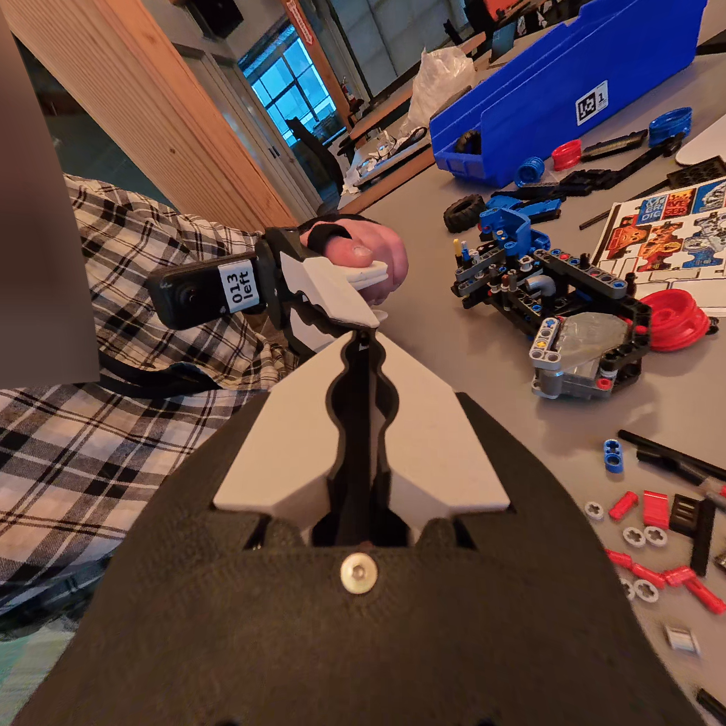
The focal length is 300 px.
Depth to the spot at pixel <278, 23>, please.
Roughly 4449 millimetres
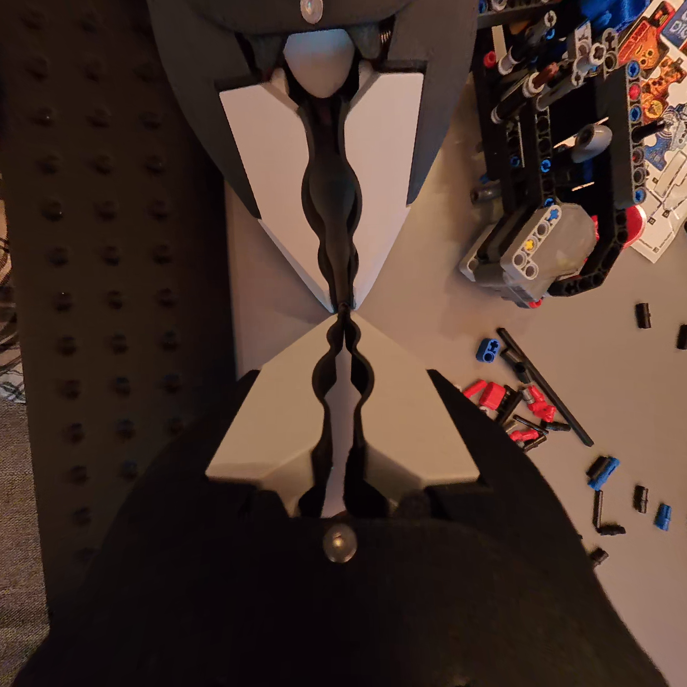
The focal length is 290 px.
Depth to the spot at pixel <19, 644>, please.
Roughly 848 millimetres
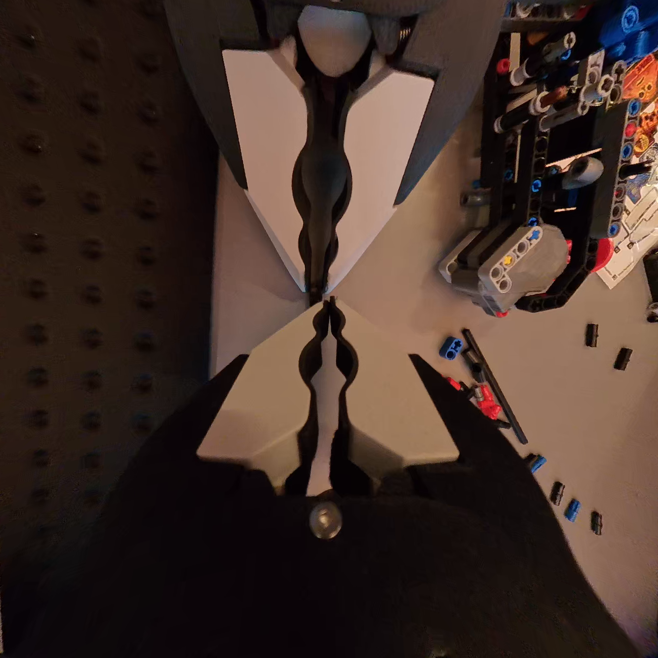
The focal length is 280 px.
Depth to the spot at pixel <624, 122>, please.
Roughly 115 millimetres
